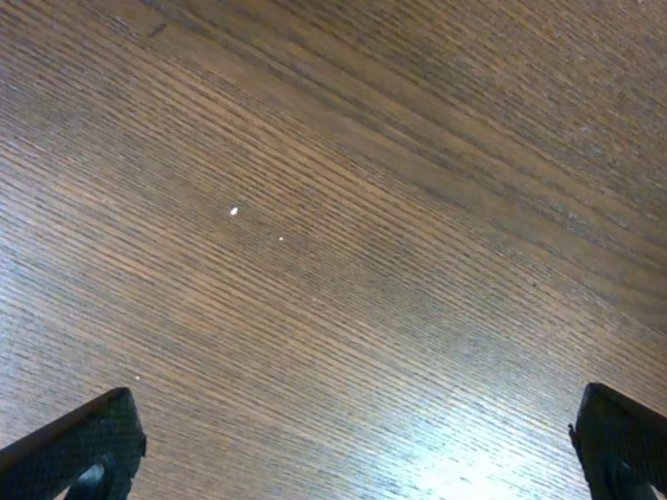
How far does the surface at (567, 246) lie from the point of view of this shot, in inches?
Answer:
About 6 inches.
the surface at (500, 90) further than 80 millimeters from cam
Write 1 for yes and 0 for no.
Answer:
1
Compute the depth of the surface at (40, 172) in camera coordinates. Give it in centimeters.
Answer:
15 centimeters.
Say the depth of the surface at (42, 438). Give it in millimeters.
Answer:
The depth is 74 millimeters.
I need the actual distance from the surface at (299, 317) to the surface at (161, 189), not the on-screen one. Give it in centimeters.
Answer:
It comes to 6 centimeters.
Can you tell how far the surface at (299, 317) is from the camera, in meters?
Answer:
Close to 0.16 meters.
